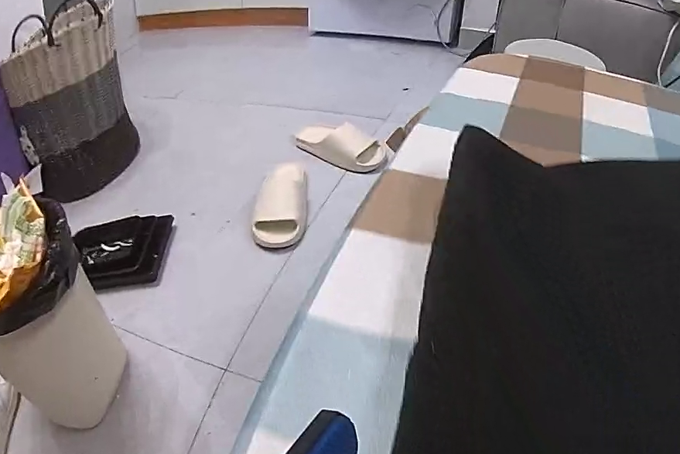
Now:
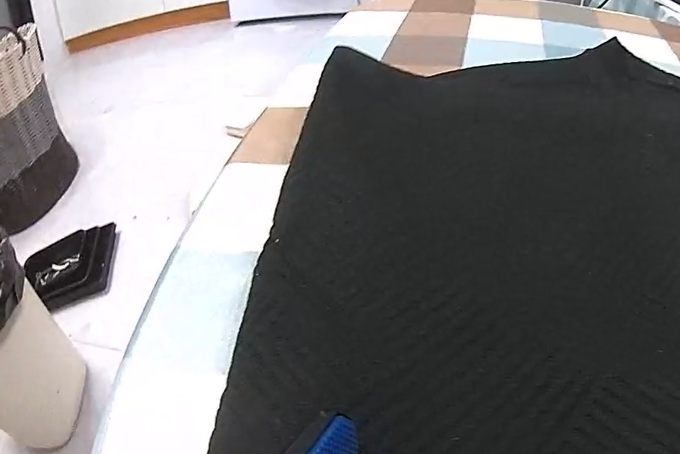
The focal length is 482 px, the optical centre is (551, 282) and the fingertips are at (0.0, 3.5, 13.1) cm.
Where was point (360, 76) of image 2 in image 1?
[494, 164]
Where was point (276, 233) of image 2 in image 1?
[420, 324]
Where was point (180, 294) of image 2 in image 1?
[310, 367]
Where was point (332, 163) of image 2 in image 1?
[471, 254]
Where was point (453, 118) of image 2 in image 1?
[577, 215]
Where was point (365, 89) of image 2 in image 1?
[499, 179]
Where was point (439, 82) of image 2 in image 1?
[563, 175]
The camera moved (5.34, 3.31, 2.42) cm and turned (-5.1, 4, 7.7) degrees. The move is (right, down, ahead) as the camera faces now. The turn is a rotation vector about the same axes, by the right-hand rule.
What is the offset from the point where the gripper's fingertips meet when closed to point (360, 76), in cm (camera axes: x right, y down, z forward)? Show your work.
Match in image 1: (494, 164)
Lens distortion: too large to triangulate
Depth by eye ≈ 27.8 cm
Right of the camera ≈ -12.5 cm
Down from the camera ≈ -13.5 cm
Offset = (right, down, depth) - fingertips = (-12.5, -13.5, 27.8) - (0.0, 3.5, 13.1) = (-12.5, -17.0, 14.7) cm
If I closed now, would that point be between the fingertips? no
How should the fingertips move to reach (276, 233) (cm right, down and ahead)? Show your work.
Match in image 1: (420, 324)
Lens distortion: too large to triangulate
Depth by eye ≈ 19.4 cm
Right of the camera ≈ -12.6 cm
Down from the camera ≈ -2.2 cm
Offset = (right, down, depth) - fingertips = (-12.6, -2.2, 19.4) - (0.0, 3.5, 13.1) = (-12.6, -5.7, 6.3) cm
If I closed now, would that point be between the fingertips? no
